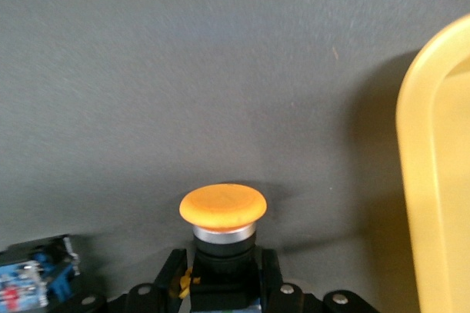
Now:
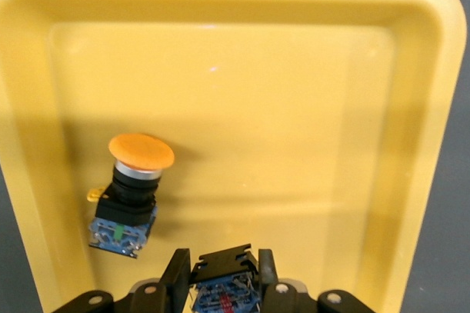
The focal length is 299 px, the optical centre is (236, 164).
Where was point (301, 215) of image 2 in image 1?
out of view
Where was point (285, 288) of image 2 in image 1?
on the gripper
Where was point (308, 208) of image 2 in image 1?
out of view
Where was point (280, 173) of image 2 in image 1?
out of view
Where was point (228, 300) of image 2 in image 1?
out of view
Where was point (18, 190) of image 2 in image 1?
[435, 294]
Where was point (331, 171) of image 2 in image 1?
out of view
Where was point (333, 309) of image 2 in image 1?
on the gripper
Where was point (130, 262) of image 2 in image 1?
out of view
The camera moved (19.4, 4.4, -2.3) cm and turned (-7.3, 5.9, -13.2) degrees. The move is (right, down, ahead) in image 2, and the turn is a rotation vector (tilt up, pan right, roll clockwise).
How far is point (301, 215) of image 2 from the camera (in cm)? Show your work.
In image 1: out of view, so can't triangulate
Depth by eye ≈ 22.6 cm
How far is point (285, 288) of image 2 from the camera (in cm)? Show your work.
In image 1: it moves with the camera, so can't triangulate
Depth by eye ≈ 11.6 cm
